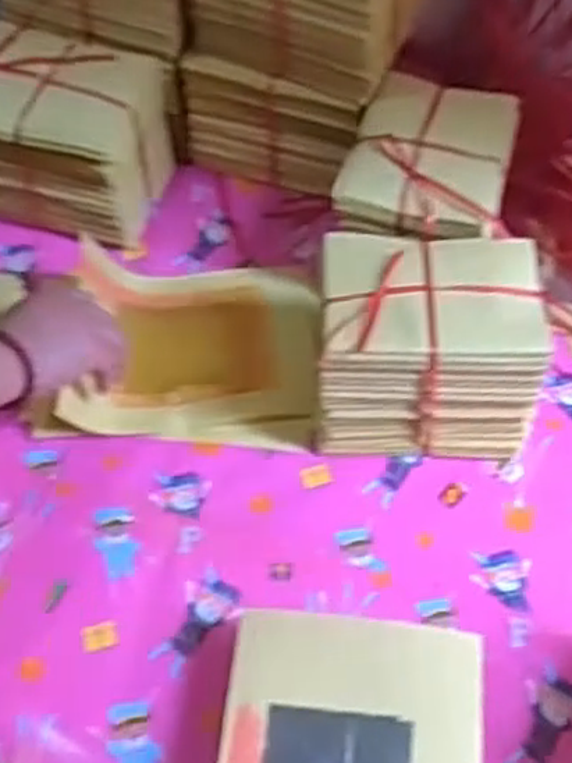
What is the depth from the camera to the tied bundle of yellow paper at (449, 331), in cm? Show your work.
Edges: (321, 345), (552, 345)
Actual span parallel to the image plane ≈ 17.7 cm
Apparent span = 552 − 321 = 231 px
Focal length ≈ 980 px
Distance = focal length × actual span / apparent span = 980 × 17.7 / 231 = 75.1 cm
